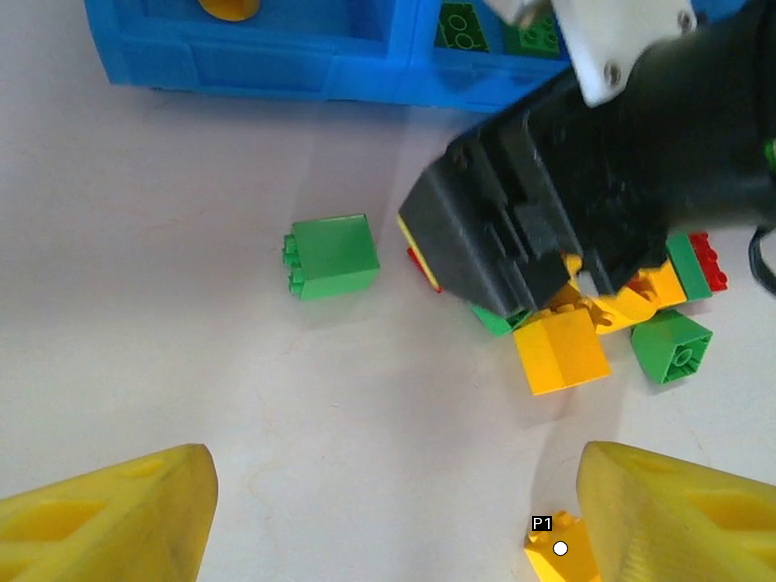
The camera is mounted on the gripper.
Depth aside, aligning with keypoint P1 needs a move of 82 mm right and 143 mm down.
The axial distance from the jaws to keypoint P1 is 86 mm.
